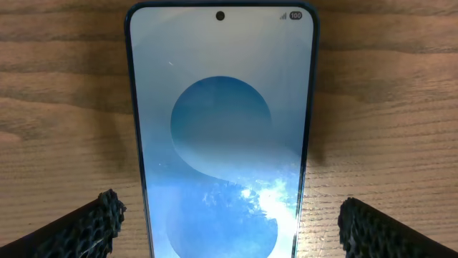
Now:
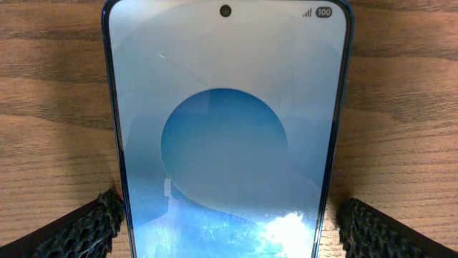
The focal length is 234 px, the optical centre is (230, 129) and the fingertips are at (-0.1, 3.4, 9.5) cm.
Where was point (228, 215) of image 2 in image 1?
[225, 182]
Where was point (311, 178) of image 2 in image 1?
[291, 148]
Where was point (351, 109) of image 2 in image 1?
[324, 93]
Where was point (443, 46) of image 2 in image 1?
[393, 41]
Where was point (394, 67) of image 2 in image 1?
[356, 58]
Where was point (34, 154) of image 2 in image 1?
[65, 135]
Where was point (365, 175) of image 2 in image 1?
[338, 149]
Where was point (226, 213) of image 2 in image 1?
[224, 180]
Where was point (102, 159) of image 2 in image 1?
[121, 139]
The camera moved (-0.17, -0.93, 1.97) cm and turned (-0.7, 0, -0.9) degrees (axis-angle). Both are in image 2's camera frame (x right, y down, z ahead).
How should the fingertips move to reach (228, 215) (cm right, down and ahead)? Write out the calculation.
Match in image 1: (225, 182)
Lens distortion: small
Without the rotation = (225, 182) rotated by (0.7, 0, 0.9) degrees = (224, 179)
Disparity in y = 179 - 215 = -36 px
Pixels from centre = 179 - 129 = 50 px
Depth = (focal length · move down - pixels from centre · move ahead) / disparity = (234 · (-0.93) - 50 · 1.97) / (-36) = (-217.62 - 98.5) / (-36) = -316.12 / (-36) = 8.8 cm
Right of the camera = (x - centre x) · depth / focal length = (228 - 230) · 8.8 / 234 = -0.1 cm
Down from the camera = (y - centre y) · depth / focal length = (215 - 129) · 8.8 / 234 = 3.2 cm
Offset = (right, down, depth) - fingertips = (-0.1, 3.2, 8.8) - (-0.1, 3.4, 9.5) = (0.0, -0.2, -0.7) cm
Between the fingers? yes
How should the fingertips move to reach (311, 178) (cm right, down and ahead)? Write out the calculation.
Match in image 1: (291, 148)
Lens distortion: small
Without the rotation = (291, 148) rotated by (0.7, 0, 0.9) degrees = (291, 146)
Disparity in y = 146 - 178 = -32 px
Pixels from centre = 146 - 129 = 17 px
Depth = (focal length · move down - pixels from centre · move ahead) / disparity = (234 · (-0.93) - 17 · 1.97) / (-32) = (-217.62 - 33.49) / (-32) = -251.11 / (-32) = 7.8 cm
Right of the camera = (x - centre x) · depth / focal length = (311 - 230) · 7.8 / 234 = 2.7 cm
Down from the camera = (y - centre y) · depth / focal length = (178 - 129) · 7.8 / 234 = 1.6 cm
Offset = (right, down, depth) - fingertips = (2.7, 1.6, 7.8) - (-0.1, 3.4, 9.5) = (2.8, -1.8, -1.7) cm
Between the fingers? no
